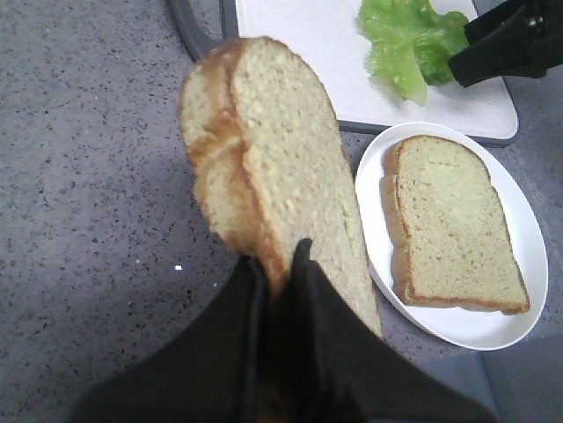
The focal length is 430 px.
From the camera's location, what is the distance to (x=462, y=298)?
311mm

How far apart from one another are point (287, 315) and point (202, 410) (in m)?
0.058

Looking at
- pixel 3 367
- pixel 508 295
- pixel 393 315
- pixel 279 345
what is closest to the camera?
pixel 279 345

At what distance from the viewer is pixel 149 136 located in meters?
0.286

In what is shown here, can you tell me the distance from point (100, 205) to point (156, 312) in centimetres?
7.0

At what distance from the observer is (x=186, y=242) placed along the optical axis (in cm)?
26.7

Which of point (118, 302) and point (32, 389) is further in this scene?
point (118, 302)

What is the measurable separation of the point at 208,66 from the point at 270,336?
0.074 meters

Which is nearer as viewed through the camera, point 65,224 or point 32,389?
point 32,389

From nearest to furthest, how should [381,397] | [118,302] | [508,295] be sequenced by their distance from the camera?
[381,397], [118,302], [508,295]

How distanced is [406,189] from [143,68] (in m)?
0.213

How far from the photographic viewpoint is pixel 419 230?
1.045 feet

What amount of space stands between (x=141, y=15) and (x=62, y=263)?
0.193m

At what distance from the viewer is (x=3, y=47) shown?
0.890 ft

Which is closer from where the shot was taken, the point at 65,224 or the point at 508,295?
the point at 65,224

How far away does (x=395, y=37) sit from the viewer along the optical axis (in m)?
0.407

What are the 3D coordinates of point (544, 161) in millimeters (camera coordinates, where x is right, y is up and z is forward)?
(275, 32, 456)

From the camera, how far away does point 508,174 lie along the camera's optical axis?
1.269ft

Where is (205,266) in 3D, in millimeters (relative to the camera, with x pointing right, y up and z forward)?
(-47, -46, 265)

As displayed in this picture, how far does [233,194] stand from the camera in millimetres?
111

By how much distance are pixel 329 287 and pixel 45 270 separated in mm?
187

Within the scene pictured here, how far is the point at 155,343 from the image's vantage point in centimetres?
23.6

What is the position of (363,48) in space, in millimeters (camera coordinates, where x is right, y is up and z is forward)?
(77, 136, 411)
